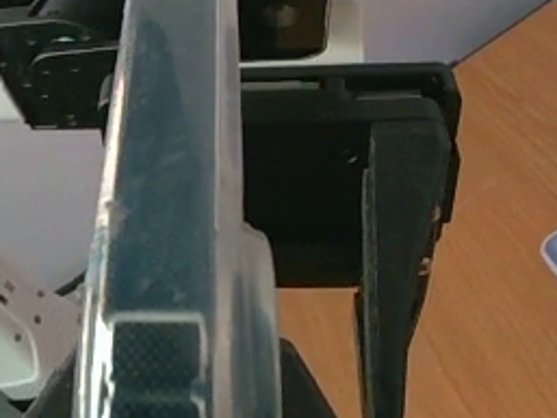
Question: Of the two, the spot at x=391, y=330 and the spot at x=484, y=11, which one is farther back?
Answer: spot at x=484, y=11

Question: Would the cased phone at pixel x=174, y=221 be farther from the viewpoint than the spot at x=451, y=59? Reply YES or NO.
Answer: NO

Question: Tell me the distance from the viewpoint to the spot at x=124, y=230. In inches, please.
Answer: 3

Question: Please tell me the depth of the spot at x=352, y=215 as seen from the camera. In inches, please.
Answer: 10

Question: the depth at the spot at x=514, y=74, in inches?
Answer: 30

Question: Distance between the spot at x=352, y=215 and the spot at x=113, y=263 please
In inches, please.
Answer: 7

